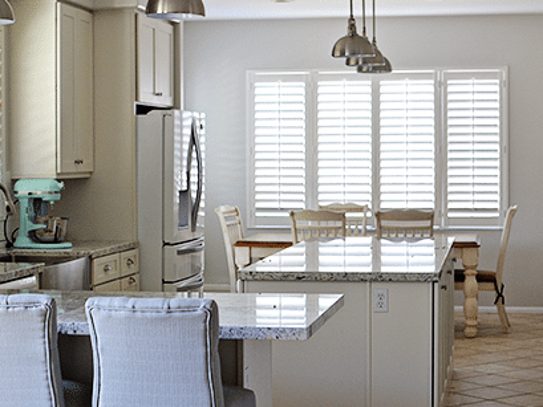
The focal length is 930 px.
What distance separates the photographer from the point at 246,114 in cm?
864

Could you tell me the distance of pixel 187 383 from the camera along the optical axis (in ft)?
7.89

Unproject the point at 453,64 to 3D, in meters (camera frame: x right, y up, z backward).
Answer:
(1.64, 1.25, -8.35)

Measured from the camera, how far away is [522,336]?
7.25 meters

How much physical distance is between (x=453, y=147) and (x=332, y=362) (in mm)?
4565

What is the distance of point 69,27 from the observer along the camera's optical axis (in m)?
5.78

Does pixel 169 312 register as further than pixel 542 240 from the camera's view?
No

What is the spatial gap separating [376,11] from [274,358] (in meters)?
4.66

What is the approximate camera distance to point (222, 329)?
2538mm

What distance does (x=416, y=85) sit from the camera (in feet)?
27.5

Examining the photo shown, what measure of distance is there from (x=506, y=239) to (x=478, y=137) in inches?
53.7

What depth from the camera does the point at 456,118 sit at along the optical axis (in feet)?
27.3

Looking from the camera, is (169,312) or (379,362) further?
(379,362)

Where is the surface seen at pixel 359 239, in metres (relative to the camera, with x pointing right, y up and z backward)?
(0.55, -0.23, -5.89)

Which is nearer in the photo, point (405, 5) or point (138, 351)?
point (138, 351)

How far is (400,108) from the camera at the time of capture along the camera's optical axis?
27.5 feet

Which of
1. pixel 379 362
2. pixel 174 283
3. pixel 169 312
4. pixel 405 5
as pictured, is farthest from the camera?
pixel 405 5

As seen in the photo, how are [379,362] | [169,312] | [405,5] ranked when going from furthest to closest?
[405,5]
[379,362]
[169,312]

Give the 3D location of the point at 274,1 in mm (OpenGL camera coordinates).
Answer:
(22, 1651, -7576)

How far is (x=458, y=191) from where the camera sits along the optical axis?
8320 millimetres

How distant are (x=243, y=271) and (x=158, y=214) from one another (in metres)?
2.10

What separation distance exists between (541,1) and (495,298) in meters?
2.48

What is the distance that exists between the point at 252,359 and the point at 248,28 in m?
6.14
